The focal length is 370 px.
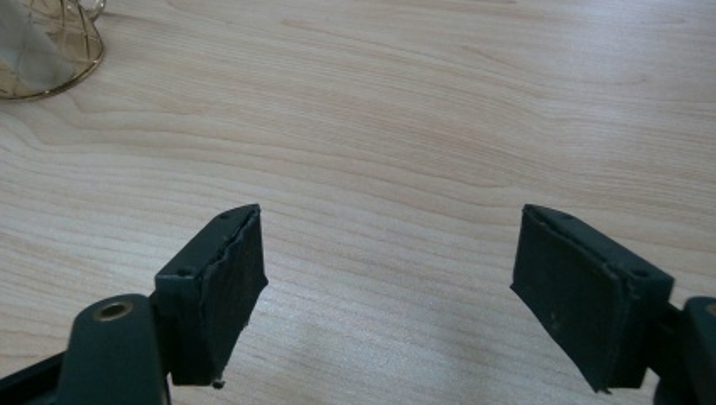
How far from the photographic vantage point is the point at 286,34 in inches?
9.06

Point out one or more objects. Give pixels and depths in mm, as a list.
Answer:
- cup [46, 46]: 195 mm

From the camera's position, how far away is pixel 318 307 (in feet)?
0.441

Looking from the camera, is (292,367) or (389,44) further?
(389,44)

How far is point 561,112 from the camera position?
183 millimetres

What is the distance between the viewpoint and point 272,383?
0.121 metres

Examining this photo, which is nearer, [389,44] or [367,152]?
[367,152]

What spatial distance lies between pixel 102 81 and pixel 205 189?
0.369 ft

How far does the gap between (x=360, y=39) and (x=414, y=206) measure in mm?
123

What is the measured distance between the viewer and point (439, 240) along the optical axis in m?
0.147

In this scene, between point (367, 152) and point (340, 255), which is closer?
point (340, 255)

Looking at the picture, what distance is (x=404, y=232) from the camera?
15.0cm

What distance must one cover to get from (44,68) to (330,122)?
0.526 feet

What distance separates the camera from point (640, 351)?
0.216 ft

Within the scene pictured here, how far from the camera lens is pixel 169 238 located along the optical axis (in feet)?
0.502

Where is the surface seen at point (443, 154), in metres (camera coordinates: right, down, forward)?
(0.040, -0.022, 0.171)

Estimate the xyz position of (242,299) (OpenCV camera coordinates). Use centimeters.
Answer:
(-2.6, 2.2, 8.3)

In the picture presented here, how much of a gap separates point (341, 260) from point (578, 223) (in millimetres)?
85
